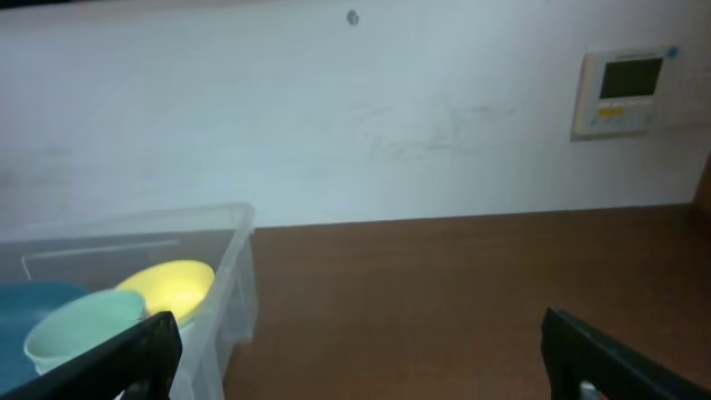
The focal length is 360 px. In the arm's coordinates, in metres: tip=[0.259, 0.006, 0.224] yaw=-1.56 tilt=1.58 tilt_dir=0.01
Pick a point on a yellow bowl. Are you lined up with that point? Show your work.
Yellow bowl: pixel (171, 283)
Spot straight below the gripper: below the picture
Gap right in the picture ≈ -0.233 m
Gap up in the picture ≈ 0.278 m
Picture right, in the arm's axes = (cos(yaw), sin(yaw)) = (cos(-1.56), sin(-1.56)) = (0.011, -1.000)
Picture up, in the arm's axes = (-sin(yaw), cos(yaw)) = (1.000, 0.011)
Move = gap right × picture right + gap up × picture up = -0.233 × (0.011, -1.000) + 0.278 × (1.000, 0.011) = (0.275, 0.236) m
Goal = tip + move = (0.259, 0.006) + (0.275, 0.236) = (0.534, 0.242) m
Length of the move = √(0.275² + 0.236²) = 0.362 m
Lined up (within 0.02 m)? 0.362 ≥ 0.02, so no
